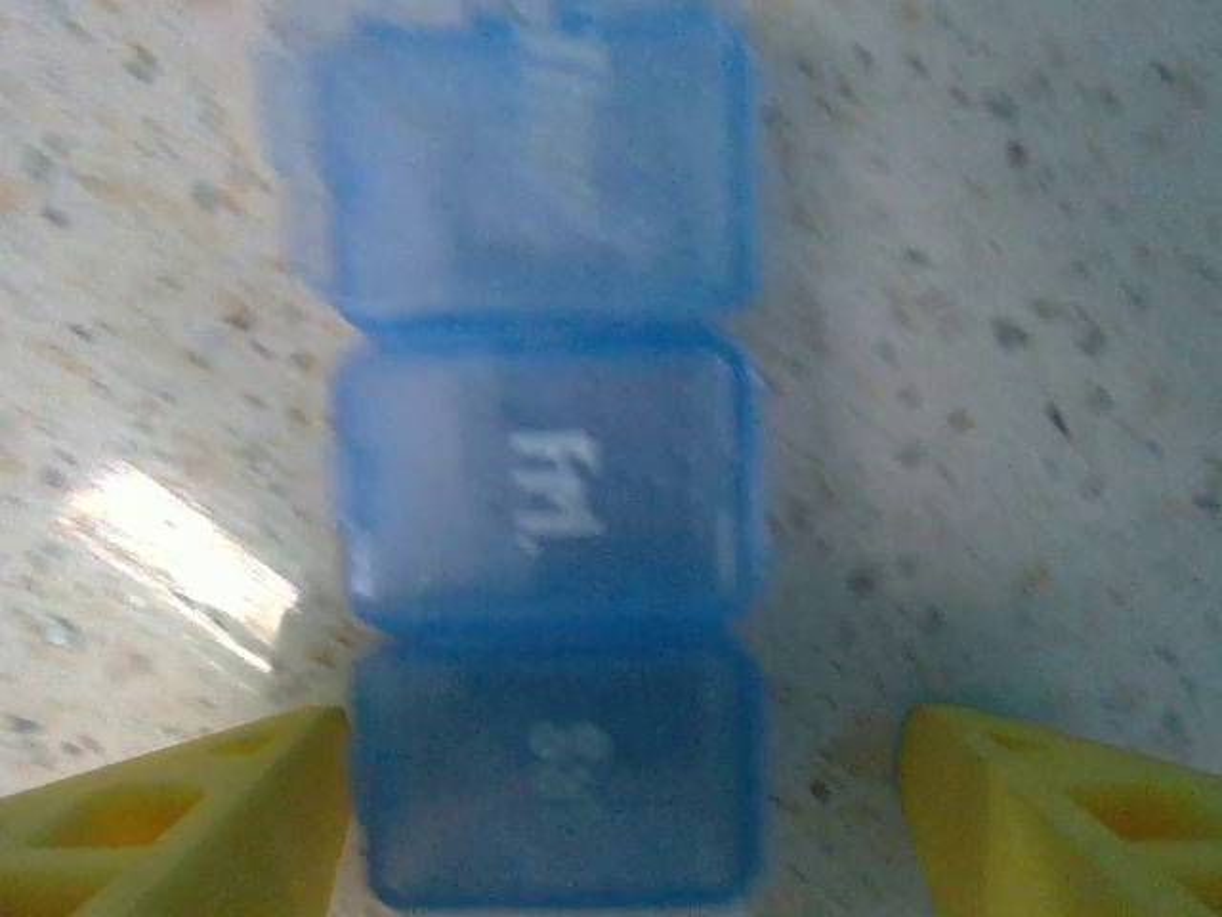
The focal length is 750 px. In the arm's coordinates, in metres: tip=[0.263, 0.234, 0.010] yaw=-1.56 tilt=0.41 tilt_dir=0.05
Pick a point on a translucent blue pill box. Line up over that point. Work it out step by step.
Translucent blue pill box: at (545, 575)
Spot straight below the gripper: (624, 744)
Gap right in the image ≈ -0.010 m
Gap up in the image ≈ 0.021 m
Image right, in the arm's axes = (cos(yaw), sin(yaw)) = (cos(-1.56), sin(-1.56)) = (0.011, -1.000)
Image up, in the arm's axes = (-sin(yaw), cos(yaw)) = (1.000, 0.011)
Move = gap right × image right + gap up × image up = -0.010 × (0.011, -1.000) + 0.021 × (1.000, 0.011) = (0.021, 0.010) m
New position = tip + move = (0.263, 0.234) + (0.021, 0.010) = (0.284, 0.244) m
Length of the move = √(0.021² + 0.010²) = 0.023 m
Lined up to begin with (within 0.02 m)? 0.023 ≥ 0.02, so no
